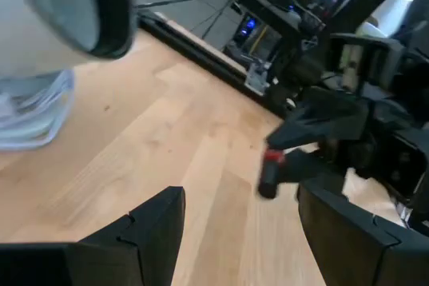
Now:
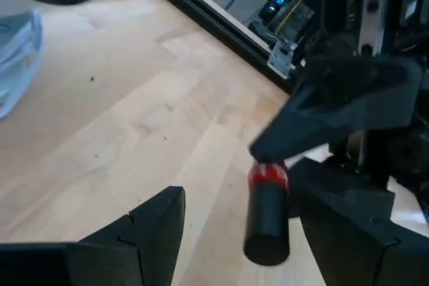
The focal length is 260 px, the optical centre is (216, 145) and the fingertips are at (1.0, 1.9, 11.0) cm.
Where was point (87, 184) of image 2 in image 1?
[116, 188]
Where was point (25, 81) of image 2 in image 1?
[64, 113]
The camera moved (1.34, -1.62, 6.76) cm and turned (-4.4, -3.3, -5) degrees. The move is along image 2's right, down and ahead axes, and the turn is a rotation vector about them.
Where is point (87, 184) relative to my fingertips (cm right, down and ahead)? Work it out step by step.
Same point in image 1: (116, 188)
Lens distortion: small
Corrected for the turn = (116, 188) rotated by (4.4, 3.3, 5) degrees = (131, 159)
Disparity in x = 131 - 87 = 44 px
Pixels from centre = 131 - 216 = -85 px
Depth = (focal length * move right - pixels from centre * move ahead) / disparity = (260 * 1.34 - (-85) * 6.76) / 44 = (348.4 - (-574.6)) / 44 = 923 / 44 = 21.0 cm
Right of the camera ≈ -10.6 cm
Down from the camera ≈ 3.2 cm
From the fingertips = (right, down, depth) - fingertips = (-10.6, 3.2, 21.0) - (1.0, 1.9, 11.0) = (-11.6, 1.3, 10.0) cm
Between the fingers? no
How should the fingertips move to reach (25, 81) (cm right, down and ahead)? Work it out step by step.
Same point in image 1: (64, 113)
Lens distortion: small
Corrected for the turn = (64, 113) rotated by (4.4, 3.3, 5) degrees = (86, 81)
Disparity in x = 86 - 25 = 61 px
Pixels from centre = 86 - 216 = -130 px
Depth = (focal length * move right - pixels from centre * move ahead) / disparity = (260 * 1.34 - (-130) * 6.76) / 61 = (348.4 - (-878.8)) / 61 = 1227.2 / 61 = 20.1 cm
Right of the camera ≈ -15.0 cm
Down from the camera ≈ -5.0 cm
From the fingertips = (right, down, depth) - fingertips = (-15.0, -5.0, 20.1) - (1.0, 1.9, 11.0) = (-16.0, -6.9, 9.1) cm
Between the fingers? no
